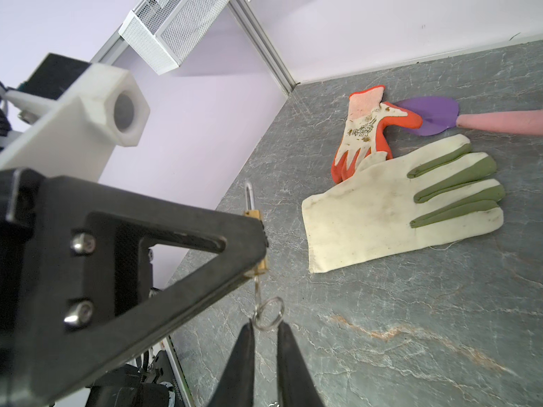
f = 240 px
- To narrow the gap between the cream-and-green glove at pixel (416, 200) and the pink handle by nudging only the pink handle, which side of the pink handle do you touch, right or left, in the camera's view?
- right
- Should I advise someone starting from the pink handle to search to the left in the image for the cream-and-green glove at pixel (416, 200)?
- yes
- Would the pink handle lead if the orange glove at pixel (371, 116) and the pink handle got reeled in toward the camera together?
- yes
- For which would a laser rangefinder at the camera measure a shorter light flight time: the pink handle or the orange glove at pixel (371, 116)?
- the pink handle
